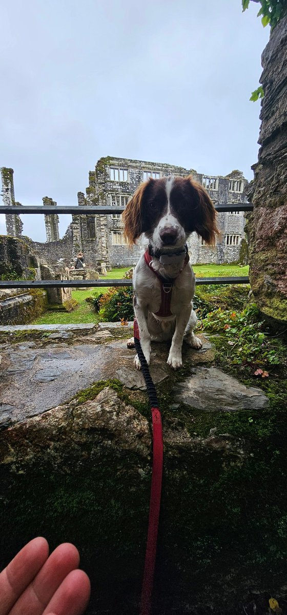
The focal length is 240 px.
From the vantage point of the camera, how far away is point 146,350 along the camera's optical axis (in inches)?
65.2

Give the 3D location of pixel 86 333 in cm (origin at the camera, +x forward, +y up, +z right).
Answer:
(229, -25, -55)

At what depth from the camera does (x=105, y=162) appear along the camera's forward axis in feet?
86.2

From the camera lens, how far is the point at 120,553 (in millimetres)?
1033

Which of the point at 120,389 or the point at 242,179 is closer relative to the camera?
the point at 120,389

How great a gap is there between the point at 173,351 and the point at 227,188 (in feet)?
117

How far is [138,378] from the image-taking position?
1439 millimetres

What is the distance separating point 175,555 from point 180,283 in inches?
54.1

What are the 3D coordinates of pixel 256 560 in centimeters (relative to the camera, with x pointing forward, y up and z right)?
(110, -116, 52)

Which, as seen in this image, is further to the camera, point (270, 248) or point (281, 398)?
point (270, 248)

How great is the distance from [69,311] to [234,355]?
5.86m

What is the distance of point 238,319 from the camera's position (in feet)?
7.31

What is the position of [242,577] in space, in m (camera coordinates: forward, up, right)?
(1.11, -1.25, 0.46)

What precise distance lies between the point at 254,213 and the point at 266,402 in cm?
155

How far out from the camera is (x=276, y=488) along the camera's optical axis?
3.61 ft

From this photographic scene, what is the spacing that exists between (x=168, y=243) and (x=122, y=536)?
1419 millimetres

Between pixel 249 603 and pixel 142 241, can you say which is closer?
pixel 249 603

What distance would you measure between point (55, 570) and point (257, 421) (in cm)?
100

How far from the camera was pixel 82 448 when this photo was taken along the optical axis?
3.45 ft

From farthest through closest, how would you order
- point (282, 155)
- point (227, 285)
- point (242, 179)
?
point (242, 179)
point (227, 285)
point (282, 155)

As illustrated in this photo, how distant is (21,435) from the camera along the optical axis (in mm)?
1085

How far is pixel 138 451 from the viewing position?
3.45ft

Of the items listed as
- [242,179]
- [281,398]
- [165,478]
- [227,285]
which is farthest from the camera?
[242,179]
